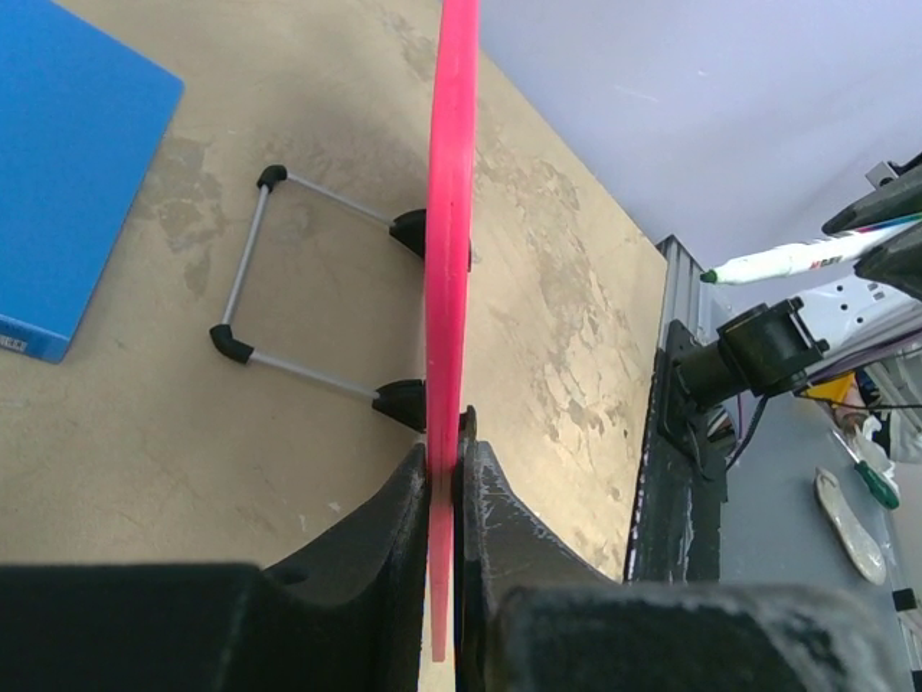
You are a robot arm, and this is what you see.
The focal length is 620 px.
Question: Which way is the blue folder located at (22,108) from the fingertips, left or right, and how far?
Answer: Left: 22.5 centimetres

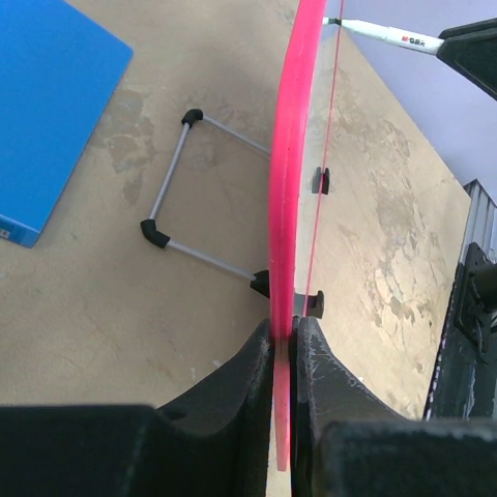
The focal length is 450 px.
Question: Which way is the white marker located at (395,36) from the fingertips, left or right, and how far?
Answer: Right: 5.8 centimetres

